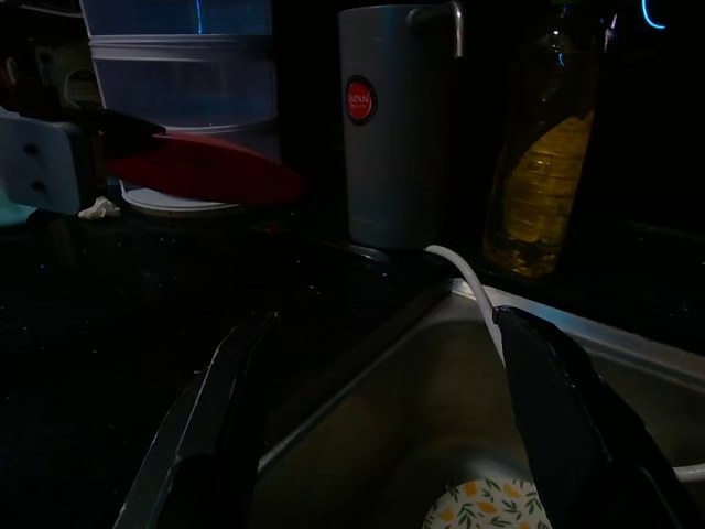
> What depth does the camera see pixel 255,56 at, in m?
0.58 meters
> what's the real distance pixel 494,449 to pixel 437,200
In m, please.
0.27 meters
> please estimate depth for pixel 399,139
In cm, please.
43 centimeters
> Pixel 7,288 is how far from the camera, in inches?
16 inches
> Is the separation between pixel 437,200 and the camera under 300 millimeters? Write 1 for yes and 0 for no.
0
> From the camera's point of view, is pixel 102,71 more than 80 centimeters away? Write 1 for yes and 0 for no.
0
